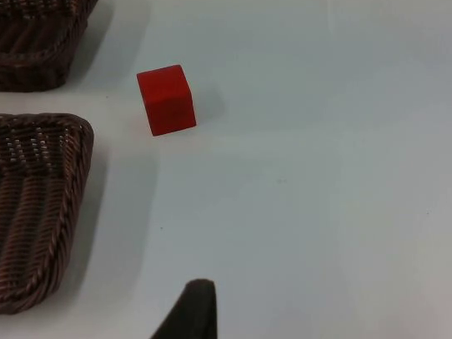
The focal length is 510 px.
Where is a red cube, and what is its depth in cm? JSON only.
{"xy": [166, 99], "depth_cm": 51.3}
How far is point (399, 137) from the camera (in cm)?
52.6
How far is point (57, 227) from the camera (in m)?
0.396
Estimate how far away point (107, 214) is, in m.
0.483
